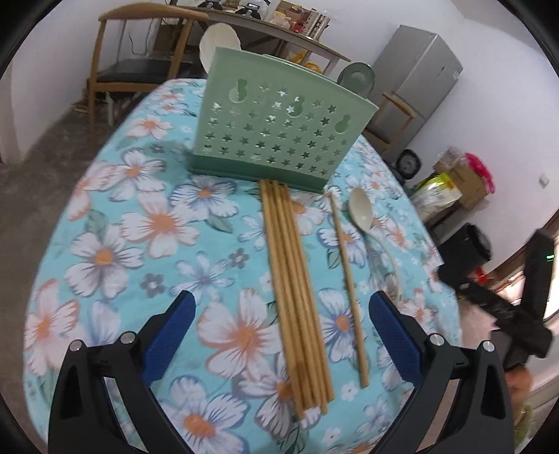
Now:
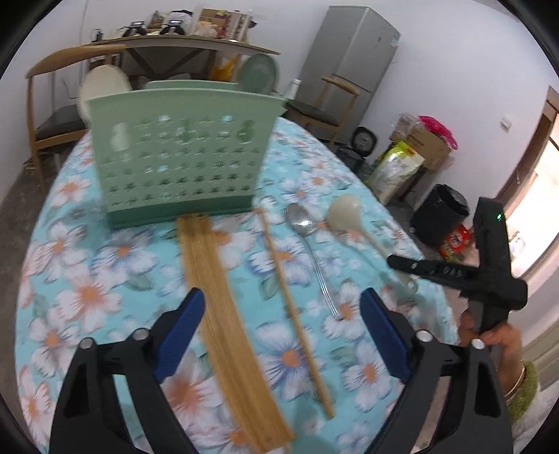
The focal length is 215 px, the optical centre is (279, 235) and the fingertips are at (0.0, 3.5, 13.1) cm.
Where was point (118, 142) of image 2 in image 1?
[233, 94]
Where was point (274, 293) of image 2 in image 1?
[336, 265]
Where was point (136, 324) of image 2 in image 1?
[208, 262]
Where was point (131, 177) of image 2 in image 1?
[232, 129]
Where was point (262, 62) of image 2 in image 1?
[363, 71]
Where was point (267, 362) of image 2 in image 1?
[323, 322]
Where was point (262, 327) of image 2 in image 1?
[324, 291]
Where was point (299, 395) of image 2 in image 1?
[343, 358]
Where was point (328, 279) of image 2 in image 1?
[376, 268]
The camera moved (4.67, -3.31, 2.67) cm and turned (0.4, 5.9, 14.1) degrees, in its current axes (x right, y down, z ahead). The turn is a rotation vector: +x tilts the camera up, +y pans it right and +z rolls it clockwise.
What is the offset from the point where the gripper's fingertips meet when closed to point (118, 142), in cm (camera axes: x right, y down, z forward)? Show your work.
In image 1: (233, 94)
Lens distortion: too large to triangulate
Estimated depth ≈ 13.0 cm
Right of the camera ≈ -13.5 cm
Down from the camera ≈ -7.8 cm
Offset = (right, down, depth) - fingertips = (-13.5, -7.8, 13.0) - (0.0, 3.5, 13.1) = (-13.5, -11.3, -0.1) cm
Between the fingers? no
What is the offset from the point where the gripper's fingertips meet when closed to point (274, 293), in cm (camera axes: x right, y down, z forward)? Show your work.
In image 1: (336, 265)
Lens distortion: small
Without the rotation = (336, 265) rotated by (-0.4, -5.9, -14.1) degrees = (319, 254)
Parallax in x = 319 - 274 = 45 px
Pixels from centre = 319 - 279 = 40 px
Depth = (focal length * move right - pixels from centre * move ahead) / parallax = (215 * 4.67 - 40 * 2.67) / 45 = (1004.05 - 106.8) / 45 = 897.25 / 45 = 19.9 cm
Right of the camera ≈ -0.5 cm
Down from the camera ≈ 5.5 cm
Offset = (right, down, depth) - fingertips = (-0.5, 5.5, 19.9) - (0.0, 3.5, 13.1) = (-0.5, 2.0, 6.8) cm
Between the fingers? no
